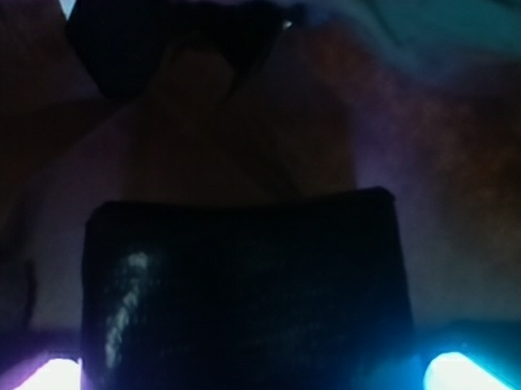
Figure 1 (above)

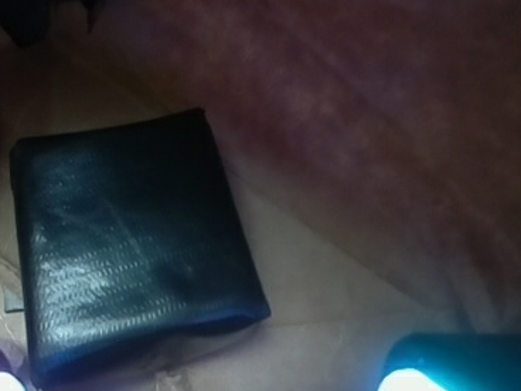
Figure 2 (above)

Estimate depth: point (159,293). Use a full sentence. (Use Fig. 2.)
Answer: Measured from the camera, point (159,293) is 8.2 cm away.
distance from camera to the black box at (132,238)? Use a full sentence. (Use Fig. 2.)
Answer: The black box at (132,238) appears at a camera distance of 8.5 cm.
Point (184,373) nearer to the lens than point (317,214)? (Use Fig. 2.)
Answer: Yes.
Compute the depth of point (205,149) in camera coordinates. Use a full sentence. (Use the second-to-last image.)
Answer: The estimated depth of point (205,149) from the camera is 7.6 cm.
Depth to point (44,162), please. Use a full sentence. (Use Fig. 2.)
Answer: Point (44,162) has a depth from the camera of 8.9 cm.
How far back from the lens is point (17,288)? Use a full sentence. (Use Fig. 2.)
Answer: Point (17,288) sits 9.3 cm from the camera.
